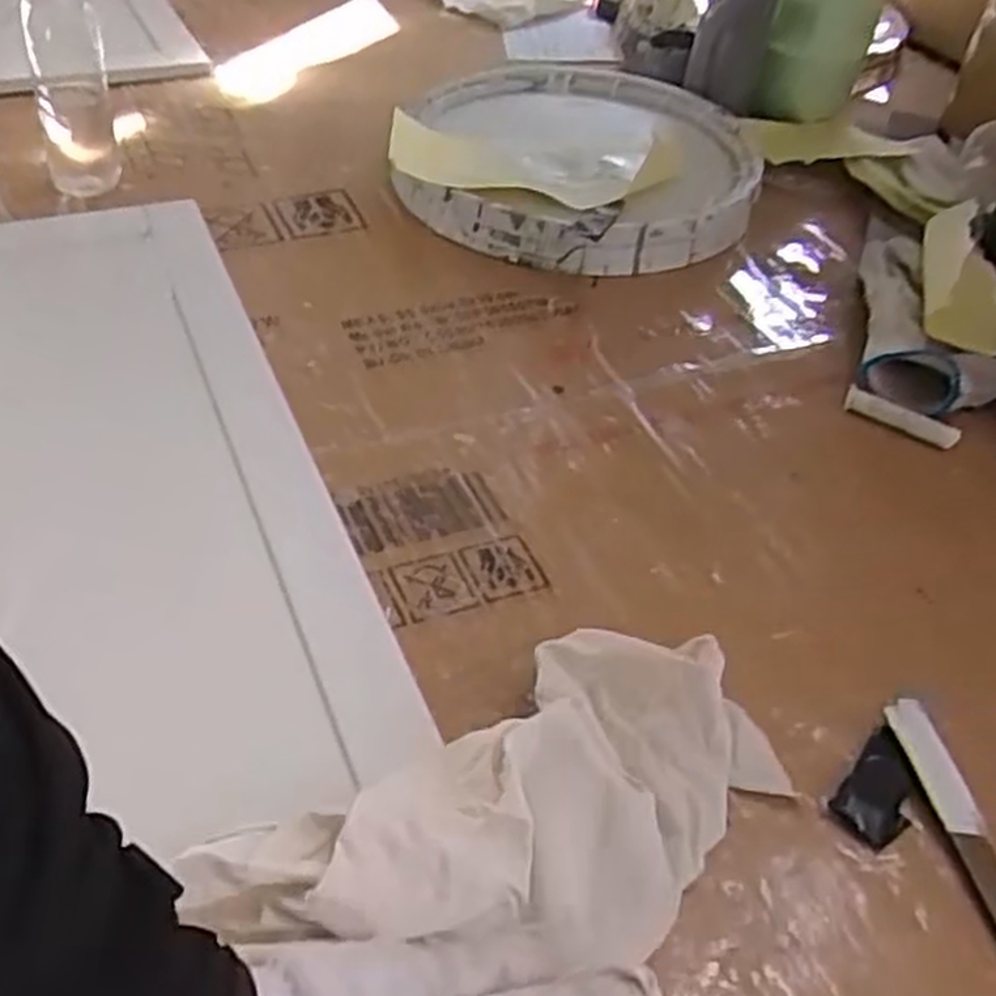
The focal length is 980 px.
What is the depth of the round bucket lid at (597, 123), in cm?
81.2
